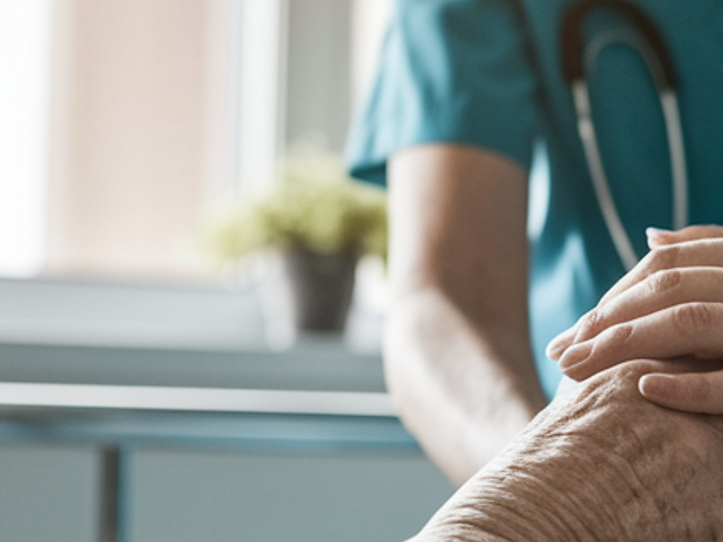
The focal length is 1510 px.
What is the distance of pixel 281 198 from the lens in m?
2.41

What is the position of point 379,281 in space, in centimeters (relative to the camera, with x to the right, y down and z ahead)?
(4, 2, 276)

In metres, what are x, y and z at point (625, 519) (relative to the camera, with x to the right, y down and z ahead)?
(0.14, 0.13, 0.78)

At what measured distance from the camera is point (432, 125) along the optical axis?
1.25 meters

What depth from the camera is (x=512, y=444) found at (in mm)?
826

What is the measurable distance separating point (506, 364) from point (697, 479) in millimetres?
350

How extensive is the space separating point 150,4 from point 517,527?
2.18 metres

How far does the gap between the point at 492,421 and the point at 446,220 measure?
8.6 inches

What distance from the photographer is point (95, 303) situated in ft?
8.47

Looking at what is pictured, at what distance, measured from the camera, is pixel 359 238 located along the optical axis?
2.40 metres

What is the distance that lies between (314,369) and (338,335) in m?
0.10

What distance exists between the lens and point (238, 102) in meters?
2.76

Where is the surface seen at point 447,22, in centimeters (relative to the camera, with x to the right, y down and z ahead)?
(7, -21, 127)

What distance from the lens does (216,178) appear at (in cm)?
278

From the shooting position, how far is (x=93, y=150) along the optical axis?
277cm

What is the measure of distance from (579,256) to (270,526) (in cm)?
114

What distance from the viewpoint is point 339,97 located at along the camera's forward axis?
267 cm

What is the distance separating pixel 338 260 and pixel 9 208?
0.63 metres
